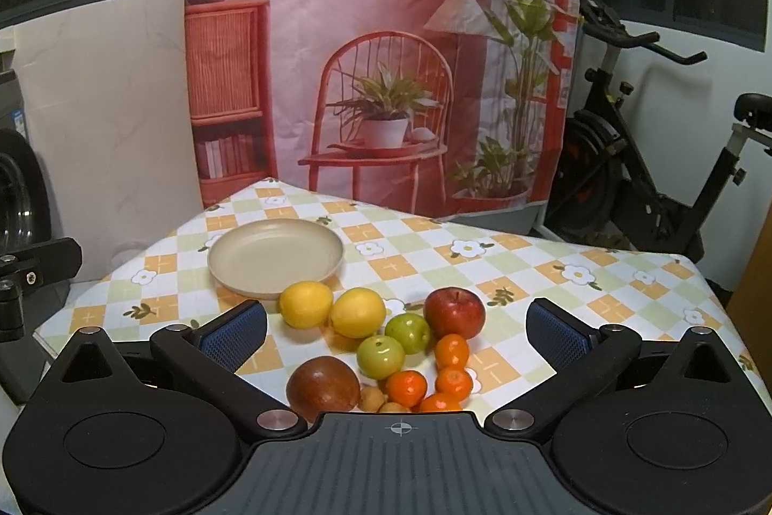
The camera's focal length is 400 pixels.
Would the red apple at (451, 309) make it through a 90 millimeters-wide passage? Reply YES or NO.
Answer: YES.
So how far away from us is the exercise bike in this picture?
Answer: Roughly 1354 millimeters.
Find the depth of the beige plate.
Answer: Roughly 560 millimeters.
From this vantage point, how far off is the red apple at (451, 309)?
Answer: Roughly 415 millimeters.
